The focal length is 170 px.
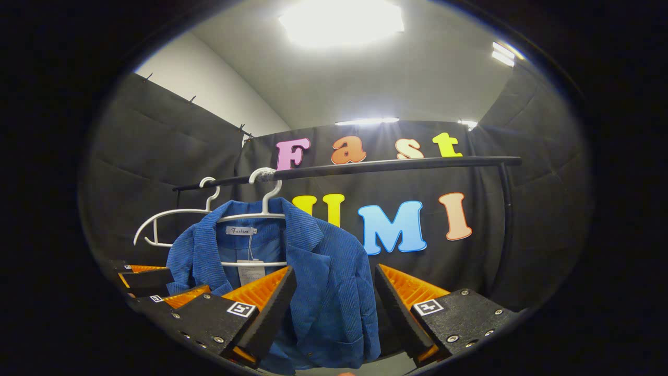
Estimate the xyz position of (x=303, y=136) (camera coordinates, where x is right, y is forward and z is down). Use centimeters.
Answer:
(-23.7, 118.7, -47.2)

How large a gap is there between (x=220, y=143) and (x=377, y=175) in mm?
1196

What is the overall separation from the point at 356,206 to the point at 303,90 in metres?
2.18

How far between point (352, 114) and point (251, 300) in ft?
9.65

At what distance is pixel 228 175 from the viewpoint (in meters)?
1.10

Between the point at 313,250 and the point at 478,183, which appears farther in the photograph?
the point at 478,183

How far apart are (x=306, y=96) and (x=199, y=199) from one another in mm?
2211

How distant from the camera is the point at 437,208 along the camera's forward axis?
74.2 cm

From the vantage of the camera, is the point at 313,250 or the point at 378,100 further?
the point at 378,100

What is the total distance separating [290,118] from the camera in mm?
2700

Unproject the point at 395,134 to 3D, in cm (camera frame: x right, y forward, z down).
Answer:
(41.0, 102.3, -43.5)

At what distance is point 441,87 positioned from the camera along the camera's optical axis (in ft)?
5.17

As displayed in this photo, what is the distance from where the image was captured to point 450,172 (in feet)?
2.62

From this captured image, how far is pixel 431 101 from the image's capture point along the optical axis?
6.281 feet

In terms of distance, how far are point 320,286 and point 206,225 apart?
0.22m

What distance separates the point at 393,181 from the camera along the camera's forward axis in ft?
2.90

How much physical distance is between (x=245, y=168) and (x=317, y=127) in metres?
0.67

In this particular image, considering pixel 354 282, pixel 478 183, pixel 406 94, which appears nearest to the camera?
pixel 354 282

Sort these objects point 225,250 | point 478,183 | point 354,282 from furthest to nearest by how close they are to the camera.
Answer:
point 478,183 → point 354,282 → point 225,250

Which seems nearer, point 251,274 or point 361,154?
point 251,274

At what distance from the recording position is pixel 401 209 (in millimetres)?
799

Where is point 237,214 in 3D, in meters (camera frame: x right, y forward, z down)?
(-0.169, 0.252, 0.046)

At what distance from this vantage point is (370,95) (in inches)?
81.68
